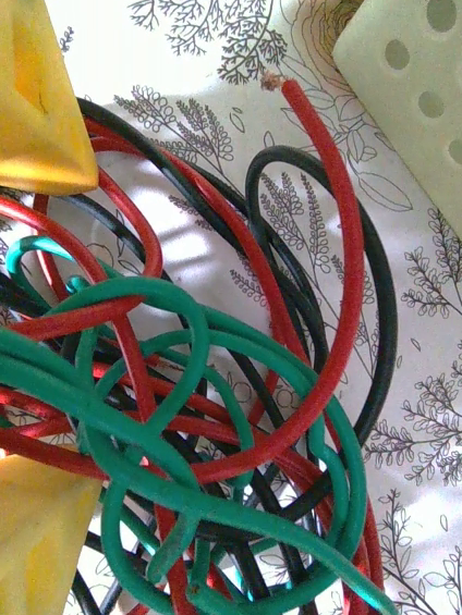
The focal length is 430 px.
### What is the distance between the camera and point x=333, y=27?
It's about 12.6cm away.

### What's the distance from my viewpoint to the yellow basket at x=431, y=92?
I'd estimate 10.3cm.

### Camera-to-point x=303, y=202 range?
It's about 12.3cm away.

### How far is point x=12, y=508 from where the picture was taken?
Estimated at 6.5cm.

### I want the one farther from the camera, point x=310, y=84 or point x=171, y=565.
Probably point x=310, y=84.

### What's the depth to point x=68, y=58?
I'd estimate 10.7cm.

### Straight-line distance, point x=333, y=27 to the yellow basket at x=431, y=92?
Straight line: 4.3cm.

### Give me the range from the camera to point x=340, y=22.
Depth: 12.7cm.

